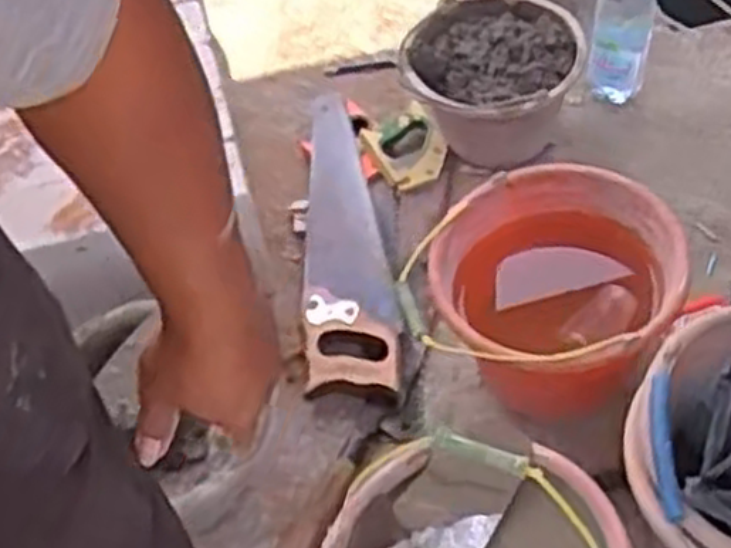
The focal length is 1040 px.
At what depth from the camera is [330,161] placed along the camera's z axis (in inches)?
59.88

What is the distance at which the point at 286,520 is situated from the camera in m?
1.206

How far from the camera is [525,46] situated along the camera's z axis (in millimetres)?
1447

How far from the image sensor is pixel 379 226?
144.0 cm

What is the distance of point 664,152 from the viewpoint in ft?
5.008

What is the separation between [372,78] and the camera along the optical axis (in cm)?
164.4

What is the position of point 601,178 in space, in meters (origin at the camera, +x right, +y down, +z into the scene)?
(0.288, -0.118, 1.232)

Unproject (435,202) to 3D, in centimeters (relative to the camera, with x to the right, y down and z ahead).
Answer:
(10.1, -10.4, 145.3)

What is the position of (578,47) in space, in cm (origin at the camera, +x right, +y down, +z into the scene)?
(30.1, -31.9, 141.5)

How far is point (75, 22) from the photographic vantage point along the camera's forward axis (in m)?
0.334

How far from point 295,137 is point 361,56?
0.749 feet

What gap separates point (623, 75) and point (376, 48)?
41.5 cm

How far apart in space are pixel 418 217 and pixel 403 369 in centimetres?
24.7

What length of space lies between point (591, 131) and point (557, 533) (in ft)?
2.503

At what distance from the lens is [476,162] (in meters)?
1.545

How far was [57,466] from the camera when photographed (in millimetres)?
648

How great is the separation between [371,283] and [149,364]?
76.1 cm
